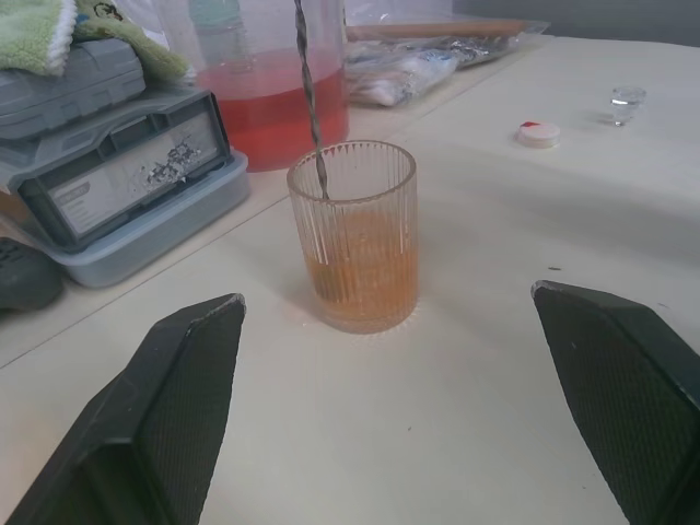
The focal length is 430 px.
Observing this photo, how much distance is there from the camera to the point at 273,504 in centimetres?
18.7

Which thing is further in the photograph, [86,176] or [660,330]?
[86,176]

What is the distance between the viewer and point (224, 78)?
1.242 ft

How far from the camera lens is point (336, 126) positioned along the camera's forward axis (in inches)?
17.49

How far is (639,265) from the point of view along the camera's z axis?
0.274 metres

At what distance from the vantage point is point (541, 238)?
0.306m

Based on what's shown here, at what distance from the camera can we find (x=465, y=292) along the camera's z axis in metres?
0.276

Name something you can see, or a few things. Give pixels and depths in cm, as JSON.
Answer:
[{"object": "cap", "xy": [536, 132], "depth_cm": 40.7}]

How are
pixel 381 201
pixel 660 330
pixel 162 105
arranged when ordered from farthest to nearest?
pixel 162 105
pixel 381 201
pixel 660 330

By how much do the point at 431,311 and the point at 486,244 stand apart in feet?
0.251

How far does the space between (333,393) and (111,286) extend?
0.667 ft

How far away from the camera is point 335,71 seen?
0.421m

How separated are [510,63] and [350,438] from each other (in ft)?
1.847

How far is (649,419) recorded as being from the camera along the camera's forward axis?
0.064 meters

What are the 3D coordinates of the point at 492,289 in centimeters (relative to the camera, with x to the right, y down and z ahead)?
(9.1, 1.6, 27.5)

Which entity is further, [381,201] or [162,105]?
[162,105]

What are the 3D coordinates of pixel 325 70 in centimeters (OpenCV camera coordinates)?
(-2.4, -18.3, 40.7)

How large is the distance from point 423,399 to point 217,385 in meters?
0.159
